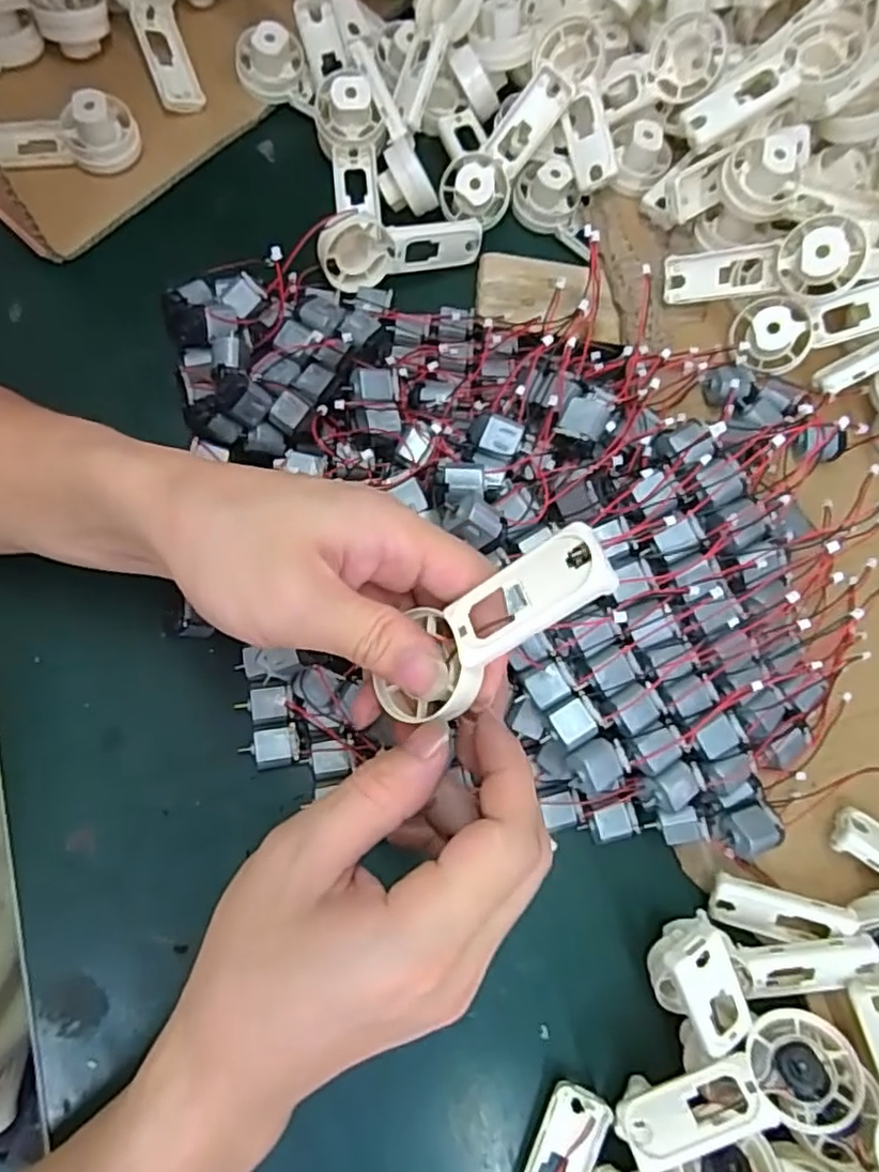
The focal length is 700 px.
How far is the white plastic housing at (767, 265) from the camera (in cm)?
36.2
